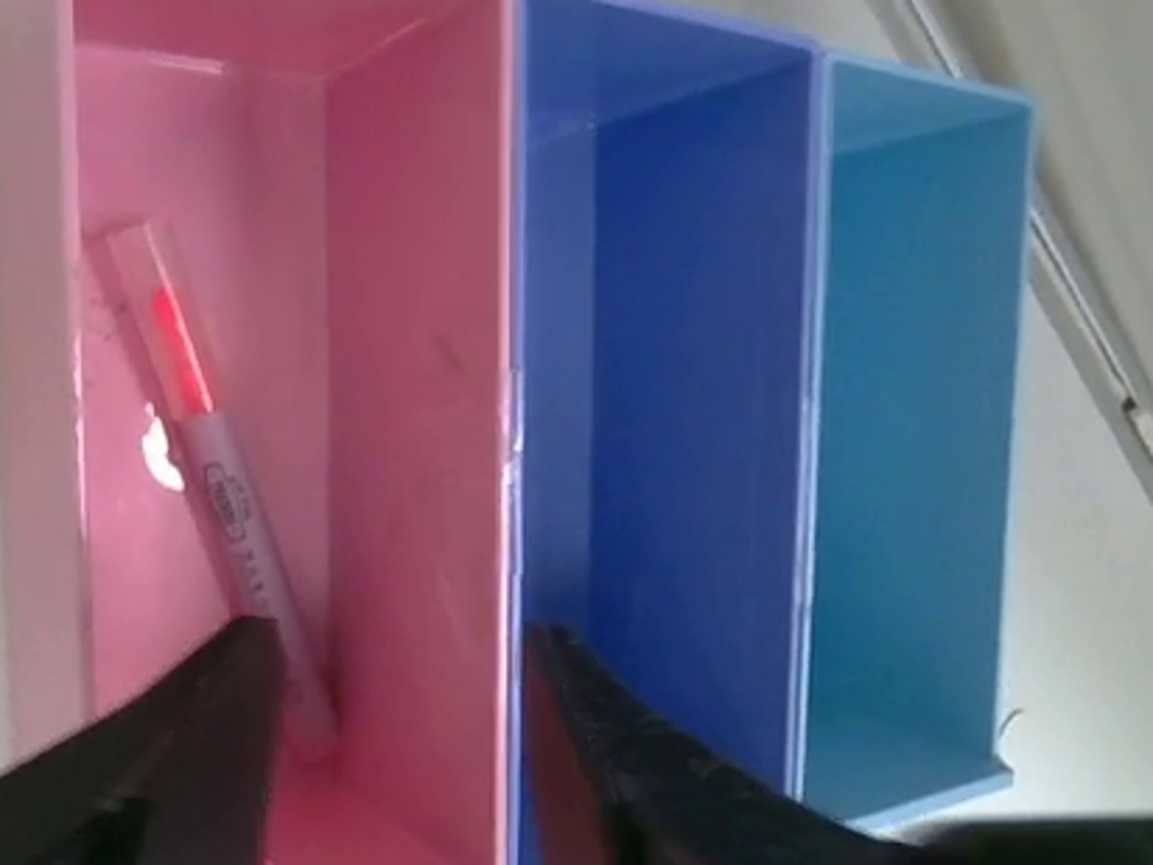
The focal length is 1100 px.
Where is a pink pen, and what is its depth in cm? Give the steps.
Location: (141, 253)
Endpoints: (130, 227), (314, 756)
Size in the image = √((314 - 130)² + (756 - 227)²) = 560 px
True size ≈ 12.0 cm
Distance from the camera = focal length × true size / size in the image = 1100 × 12.0 / 560 = 23.6 cm
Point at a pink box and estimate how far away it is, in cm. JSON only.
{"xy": [247, 74], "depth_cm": 22.8}
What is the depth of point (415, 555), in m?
0.21
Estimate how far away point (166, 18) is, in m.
0.20
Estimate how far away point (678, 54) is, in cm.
21.9
